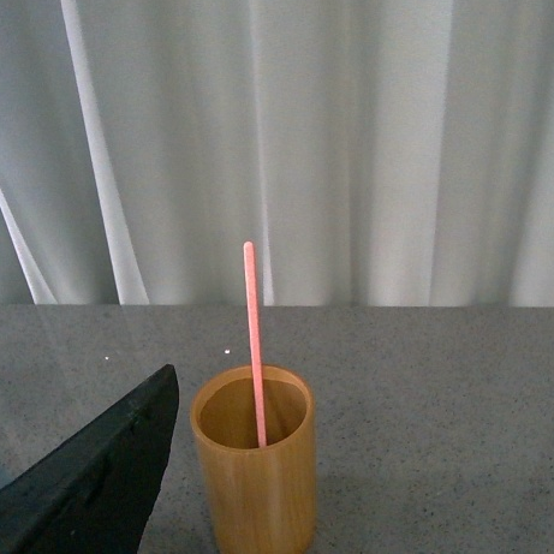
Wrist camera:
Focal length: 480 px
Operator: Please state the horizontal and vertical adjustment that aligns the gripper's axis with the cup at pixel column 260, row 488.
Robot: Left by 4.9 centimeters and down by 19.5 centimeters
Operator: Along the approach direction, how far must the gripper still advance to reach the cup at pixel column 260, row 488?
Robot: Around 11.3 centimeters
